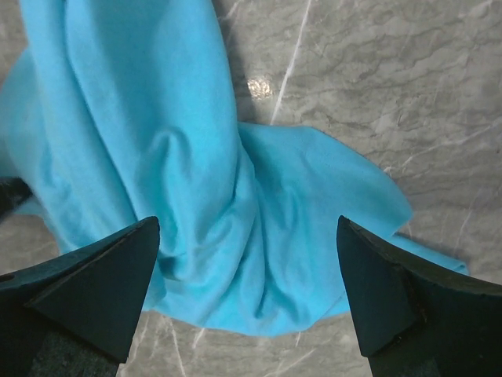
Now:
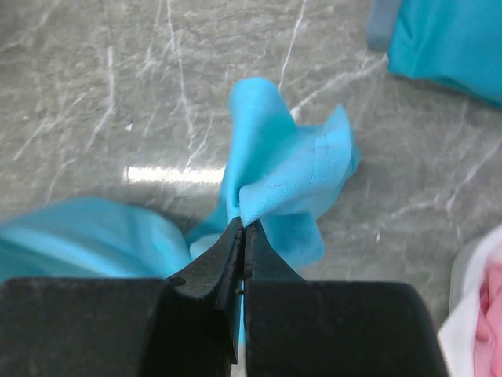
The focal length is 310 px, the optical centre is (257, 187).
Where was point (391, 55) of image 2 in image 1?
out of view
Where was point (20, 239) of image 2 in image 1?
out of view
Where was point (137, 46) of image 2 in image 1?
out of view
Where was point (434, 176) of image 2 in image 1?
out of view
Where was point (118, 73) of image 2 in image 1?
out of view
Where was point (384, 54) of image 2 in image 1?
out of view
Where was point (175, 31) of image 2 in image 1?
out of view
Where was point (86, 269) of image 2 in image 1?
out of view
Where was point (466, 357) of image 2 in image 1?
out of view
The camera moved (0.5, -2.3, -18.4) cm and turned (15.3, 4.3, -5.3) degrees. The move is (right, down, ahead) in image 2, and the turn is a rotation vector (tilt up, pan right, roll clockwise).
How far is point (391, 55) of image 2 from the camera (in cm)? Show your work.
In image 1: out of view, so can't triangulate
Depth by eye ~ 35.3 cm
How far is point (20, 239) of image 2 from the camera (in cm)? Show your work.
In image 1: out of view, so can't triangulate
Depth by eye ~ 31.0 cm
